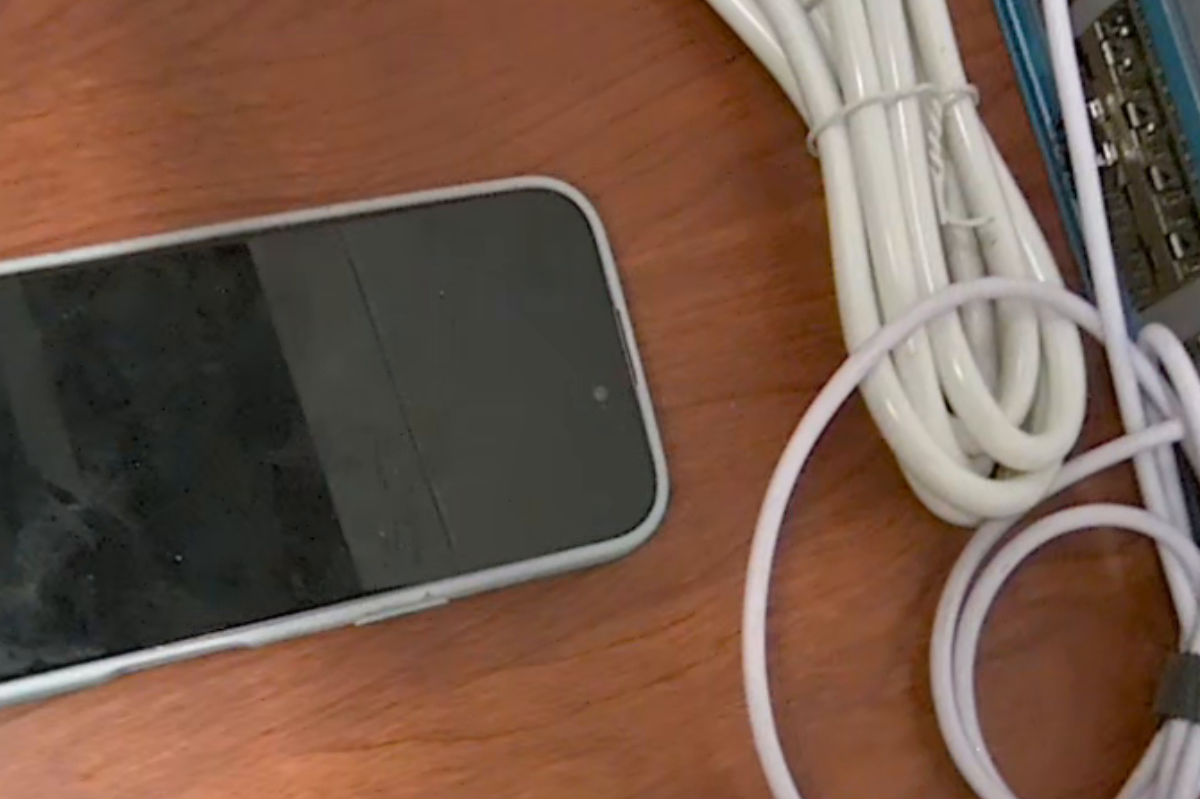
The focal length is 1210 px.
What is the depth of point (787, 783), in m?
0.223
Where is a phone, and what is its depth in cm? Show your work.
Location: (206, 439)
Edges: (196, 231), (270, 640)
Size in pixels = sqrt((270 - 196)^2 + (640 - 231)^2) = 416 px
Real size: about 7.4 cm
Distance = focal length * real size / size in pixels = 1210 * 7.4 / 416 = 21.5 cm
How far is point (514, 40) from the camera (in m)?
0.261
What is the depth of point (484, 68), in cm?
25.8
